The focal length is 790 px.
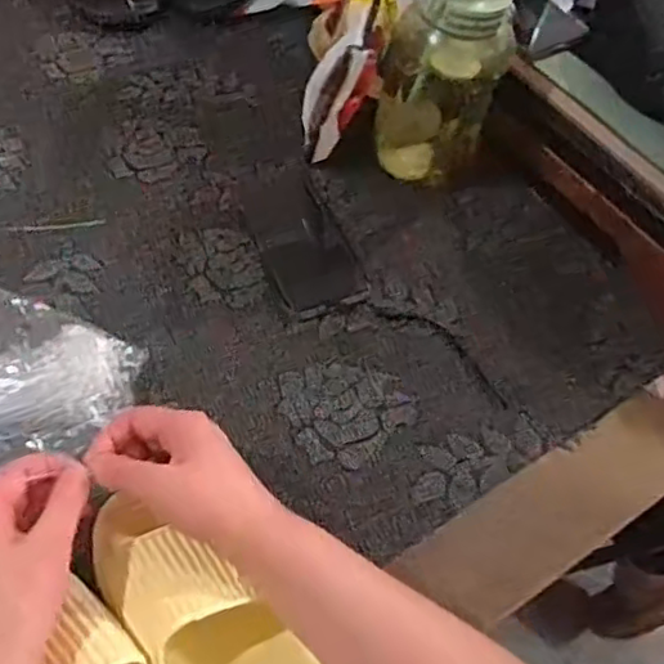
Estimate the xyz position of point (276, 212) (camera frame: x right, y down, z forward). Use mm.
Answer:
(-54, -114, 727)

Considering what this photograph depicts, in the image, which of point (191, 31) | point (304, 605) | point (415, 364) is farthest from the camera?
point (191, 31)

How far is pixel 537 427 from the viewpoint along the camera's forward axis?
2.103ft

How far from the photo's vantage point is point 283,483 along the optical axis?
0.587 m

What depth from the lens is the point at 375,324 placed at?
67.5cm

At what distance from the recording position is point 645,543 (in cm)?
113.6

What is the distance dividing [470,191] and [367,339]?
0.214 meters

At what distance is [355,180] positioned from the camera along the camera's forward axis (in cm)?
75.8

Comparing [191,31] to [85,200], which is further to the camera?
[191,31]

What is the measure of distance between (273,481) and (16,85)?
504 millimetres

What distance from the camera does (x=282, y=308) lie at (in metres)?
0.672

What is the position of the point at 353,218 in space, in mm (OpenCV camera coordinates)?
(19, -111, 739)

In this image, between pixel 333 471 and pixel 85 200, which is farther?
pixel 85 200

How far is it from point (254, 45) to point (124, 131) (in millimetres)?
197

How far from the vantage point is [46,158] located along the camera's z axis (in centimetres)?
73.3

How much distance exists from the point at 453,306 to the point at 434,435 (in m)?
0.129

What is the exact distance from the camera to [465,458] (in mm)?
611

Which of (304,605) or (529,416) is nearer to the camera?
(304,605)

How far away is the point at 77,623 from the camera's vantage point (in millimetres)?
462

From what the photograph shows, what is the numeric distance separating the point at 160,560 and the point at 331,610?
0.111m

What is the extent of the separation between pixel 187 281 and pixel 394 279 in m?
0.182

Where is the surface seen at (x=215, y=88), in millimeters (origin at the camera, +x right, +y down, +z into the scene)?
(-126, -263, 813)

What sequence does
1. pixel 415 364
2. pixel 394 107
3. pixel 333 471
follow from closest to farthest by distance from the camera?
1. pixel 333 471
2. pixel 415 364
3. pixel 394 107
